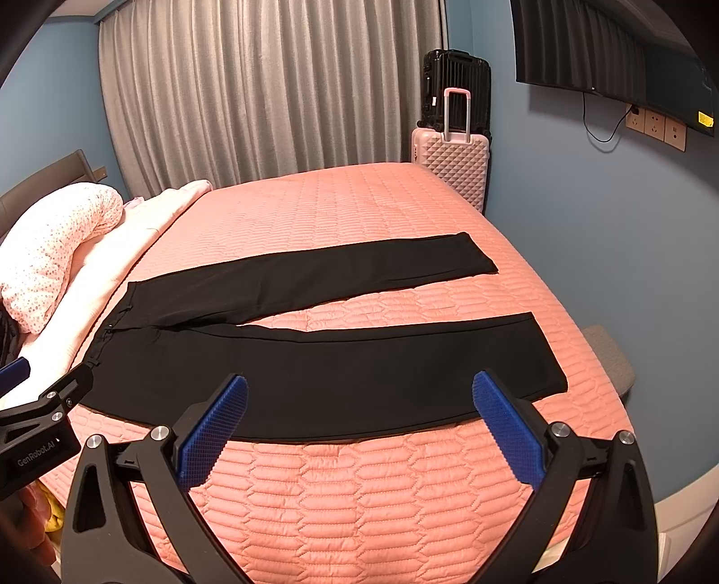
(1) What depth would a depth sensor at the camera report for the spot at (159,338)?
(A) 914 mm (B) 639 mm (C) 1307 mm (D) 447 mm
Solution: D
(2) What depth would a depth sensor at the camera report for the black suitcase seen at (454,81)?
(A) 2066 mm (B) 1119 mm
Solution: B
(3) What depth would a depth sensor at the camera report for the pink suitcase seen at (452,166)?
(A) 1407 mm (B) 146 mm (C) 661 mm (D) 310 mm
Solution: A
